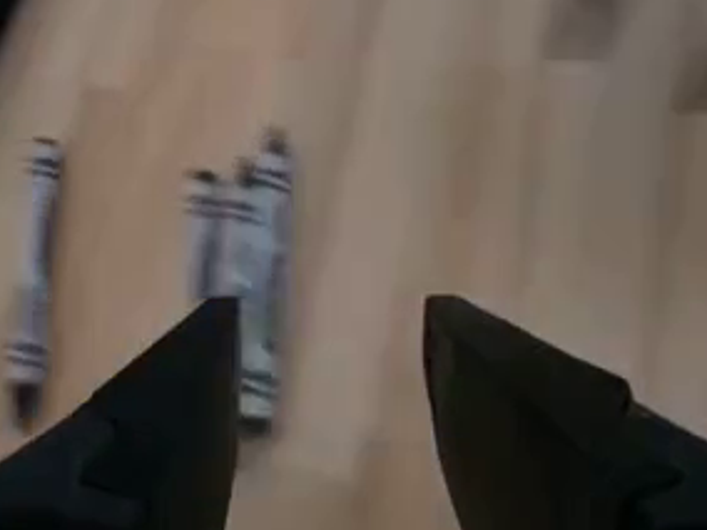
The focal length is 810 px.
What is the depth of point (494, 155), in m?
0.237
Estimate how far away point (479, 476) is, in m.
0.087
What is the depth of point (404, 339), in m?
0.219
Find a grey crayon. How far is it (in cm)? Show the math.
Location: (31, 339)
Edges: (22, 421), (41, 141)
Span in pixels = sqrt((41 - 22)^2 + (421 - 141)^2) = 281 px
True span ≈ 8.7 cm
Distance from the camera = focal length * true span / span in pixels = 810 * 8.7 / 281 = 25.1 cm
